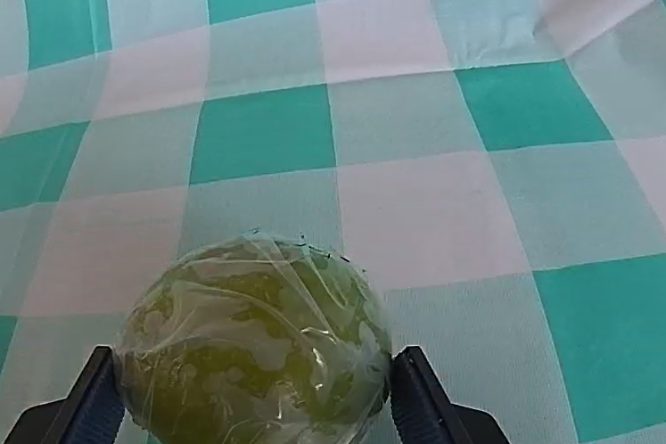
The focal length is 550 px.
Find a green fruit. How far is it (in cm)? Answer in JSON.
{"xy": [256, 349], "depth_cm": 9.6}
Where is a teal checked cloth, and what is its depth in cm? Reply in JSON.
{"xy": [598, 47], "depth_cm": 20.3}
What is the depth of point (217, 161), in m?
0.216
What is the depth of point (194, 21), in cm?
27.8
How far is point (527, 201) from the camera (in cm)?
17.2
